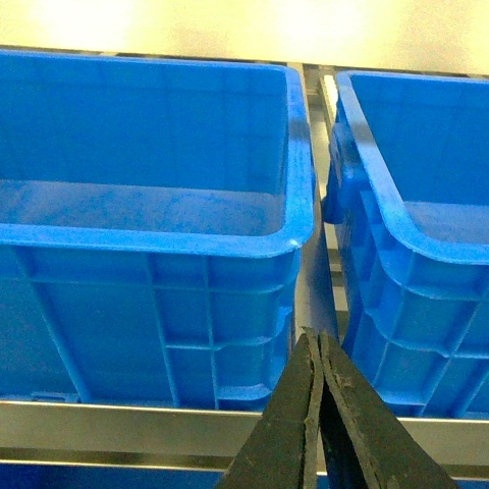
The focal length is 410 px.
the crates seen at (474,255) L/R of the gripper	Right
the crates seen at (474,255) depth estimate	20 centimeters
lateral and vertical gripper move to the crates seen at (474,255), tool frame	8 centimeters to the right / 3 centimeters down
